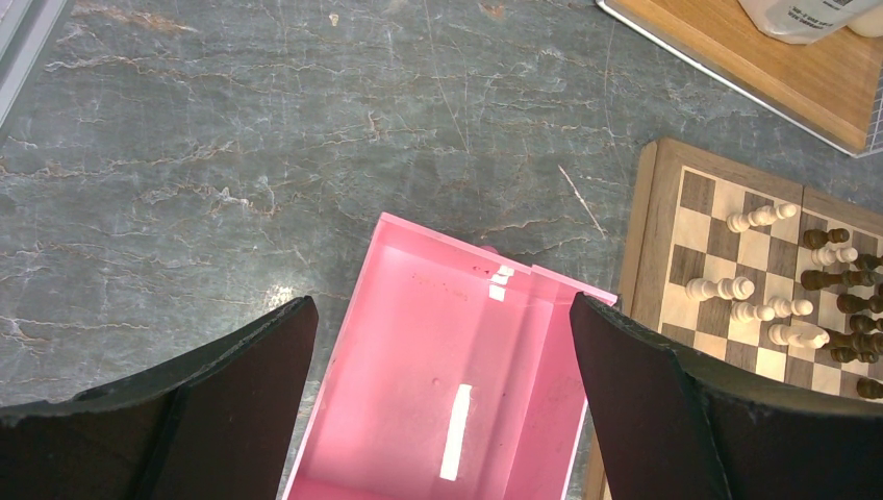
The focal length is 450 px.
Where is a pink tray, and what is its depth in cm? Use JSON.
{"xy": [446, 419], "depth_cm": 30.7}
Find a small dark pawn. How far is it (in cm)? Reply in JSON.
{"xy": [816, 239], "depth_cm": 37.3}
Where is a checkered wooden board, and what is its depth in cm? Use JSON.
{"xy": [761, 254], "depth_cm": 36.2}
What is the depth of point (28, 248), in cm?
26.3
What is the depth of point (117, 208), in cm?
27.7
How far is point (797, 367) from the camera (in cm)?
35.9
